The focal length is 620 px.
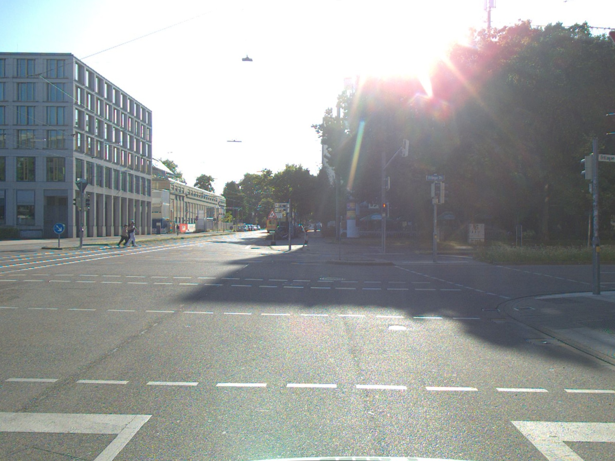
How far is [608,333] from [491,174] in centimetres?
3405

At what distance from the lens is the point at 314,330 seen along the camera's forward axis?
9.59 m

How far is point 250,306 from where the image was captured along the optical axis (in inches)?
486

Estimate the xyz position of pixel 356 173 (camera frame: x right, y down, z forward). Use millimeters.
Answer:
(3962, -4379, 50189)

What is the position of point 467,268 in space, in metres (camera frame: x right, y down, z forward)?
(5.86, 1.33, 22.45)

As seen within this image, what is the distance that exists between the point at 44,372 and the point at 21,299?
6.64 m

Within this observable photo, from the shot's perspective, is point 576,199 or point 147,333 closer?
point 147,333

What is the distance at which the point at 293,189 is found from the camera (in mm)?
79673

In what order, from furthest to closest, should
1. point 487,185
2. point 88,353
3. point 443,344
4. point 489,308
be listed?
point 487,185 → point 489,308 → point 443,344 → point 88,353

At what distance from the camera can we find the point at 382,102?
4605 cm

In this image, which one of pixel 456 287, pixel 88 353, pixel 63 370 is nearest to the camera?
pixel 63 370

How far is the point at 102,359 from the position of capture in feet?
24.1

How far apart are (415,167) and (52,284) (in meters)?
31.8

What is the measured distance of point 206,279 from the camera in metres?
18.2

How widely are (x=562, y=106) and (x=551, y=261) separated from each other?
22295 mm

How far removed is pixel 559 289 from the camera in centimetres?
1620

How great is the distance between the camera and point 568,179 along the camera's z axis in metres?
42.1

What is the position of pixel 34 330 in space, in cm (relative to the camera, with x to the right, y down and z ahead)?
(-398, 139, 924)

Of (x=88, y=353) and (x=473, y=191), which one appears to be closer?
(x=88, y=353)

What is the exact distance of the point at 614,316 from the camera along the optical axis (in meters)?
10.6

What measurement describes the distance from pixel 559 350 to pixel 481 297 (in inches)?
242

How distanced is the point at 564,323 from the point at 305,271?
38.9 ft

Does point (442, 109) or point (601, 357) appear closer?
point (601, 357)
